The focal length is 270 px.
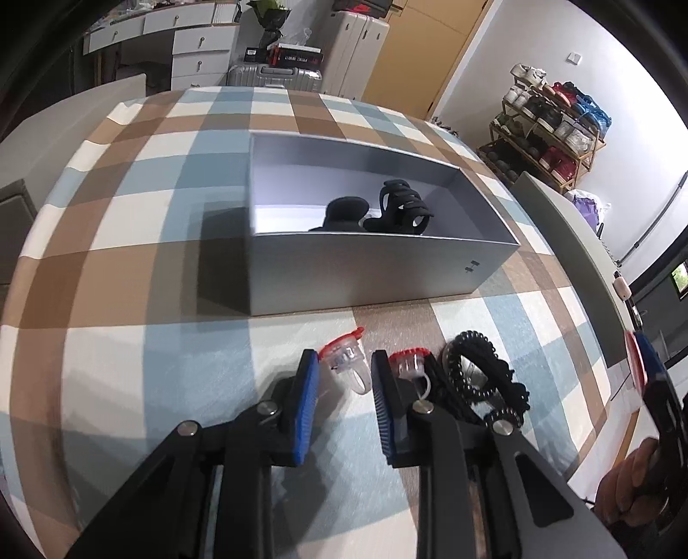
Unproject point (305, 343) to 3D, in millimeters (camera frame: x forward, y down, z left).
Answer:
(145, 28, 22)

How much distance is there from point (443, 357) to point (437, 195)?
153 millimetres

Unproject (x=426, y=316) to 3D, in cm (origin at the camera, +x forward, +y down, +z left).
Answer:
(18.3, 1.6, -5.9)

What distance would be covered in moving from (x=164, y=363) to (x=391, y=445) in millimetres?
117

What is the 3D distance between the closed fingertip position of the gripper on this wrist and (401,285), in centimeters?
6.1

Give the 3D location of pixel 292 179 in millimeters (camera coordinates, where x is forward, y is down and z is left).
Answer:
(178, -83, 38)

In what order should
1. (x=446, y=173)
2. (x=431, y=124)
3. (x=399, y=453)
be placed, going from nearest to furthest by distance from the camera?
(x=399, y=453) < (x=446, y=173) < (x=431, y=124)

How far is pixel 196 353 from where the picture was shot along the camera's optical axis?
122mm

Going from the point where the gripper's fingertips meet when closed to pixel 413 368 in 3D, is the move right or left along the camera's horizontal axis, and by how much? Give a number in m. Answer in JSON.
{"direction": "right", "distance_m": 0.039}

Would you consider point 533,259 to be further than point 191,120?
Yes

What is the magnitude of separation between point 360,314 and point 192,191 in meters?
0.169

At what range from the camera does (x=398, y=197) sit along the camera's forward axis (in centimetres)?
18.0

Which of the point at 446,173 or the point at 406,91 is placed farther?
the point at 406,91

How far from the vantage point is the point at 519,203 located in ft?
1.449

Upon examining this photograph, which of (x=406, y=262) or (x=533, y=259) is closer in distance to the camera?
(x=406, y=262)

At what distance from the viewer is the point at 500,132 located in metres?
1.194

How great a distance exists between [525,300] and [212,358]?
0.948 ft

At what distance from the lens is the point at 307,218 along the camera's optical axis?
19.8 cm

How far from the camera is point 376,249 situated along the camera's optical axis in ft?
0.399

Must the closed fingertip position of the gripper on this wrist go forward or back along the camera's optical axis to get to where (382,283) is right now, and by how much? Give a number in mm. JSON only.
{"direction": "forward", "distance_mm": 21}

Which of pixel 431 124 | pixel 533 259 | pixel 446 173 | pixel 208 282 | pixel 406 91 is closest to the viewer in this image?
pixel 208 282

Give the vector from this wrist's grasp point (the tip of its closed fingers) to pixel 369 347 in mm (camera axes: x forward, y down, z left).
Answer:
(25, -3, -15)

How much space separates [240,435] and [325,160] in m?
0.174

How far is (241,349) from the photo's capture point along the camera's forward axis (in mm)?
132

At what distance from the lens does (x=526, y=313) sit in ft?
0.743

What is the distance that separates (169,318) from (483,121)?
2300 millimetres

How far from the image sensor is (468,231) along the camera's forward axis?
8.13 inches
